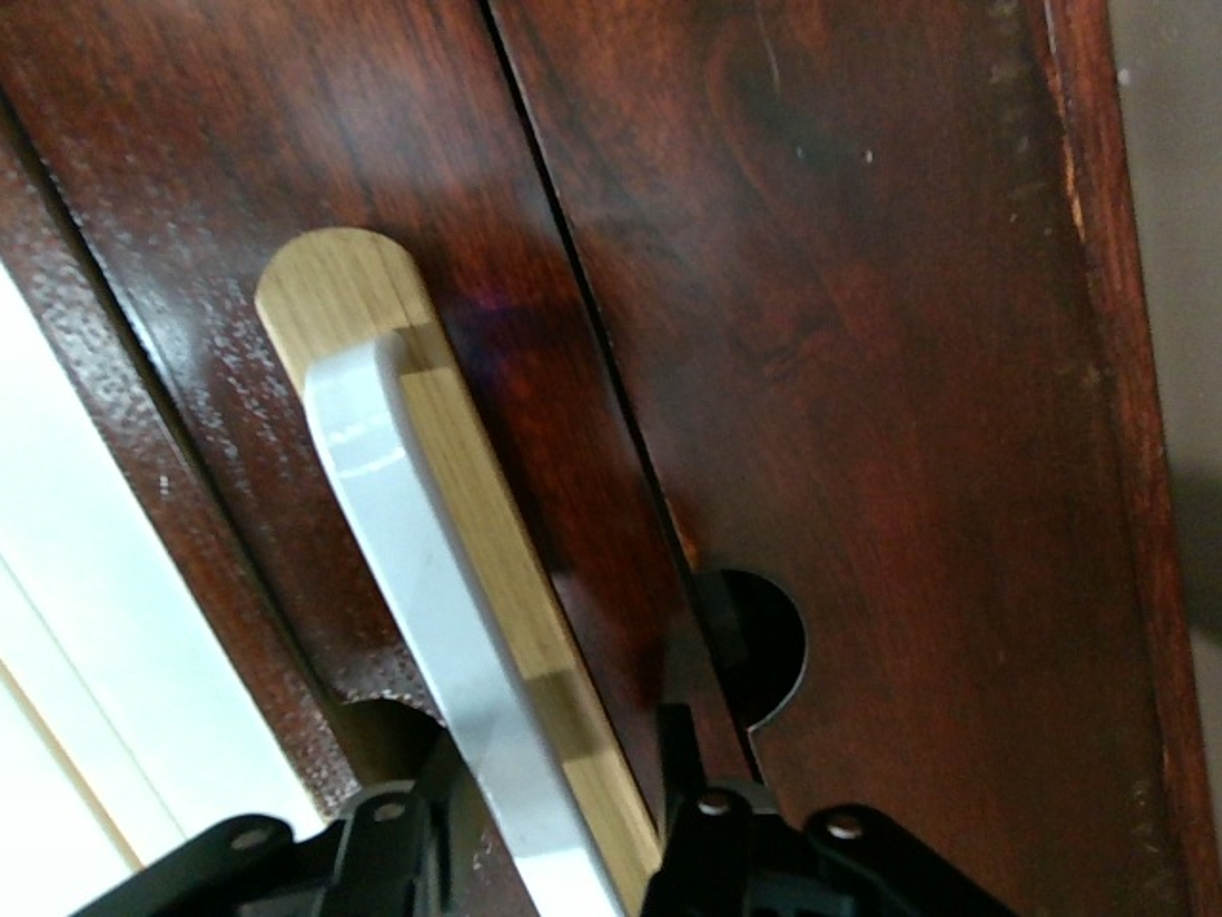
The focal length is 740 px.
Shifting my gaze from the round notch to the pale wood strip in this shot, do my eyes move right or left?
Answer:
left
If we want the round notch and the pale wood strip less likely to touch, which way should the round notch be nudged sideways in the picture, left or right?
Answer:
right
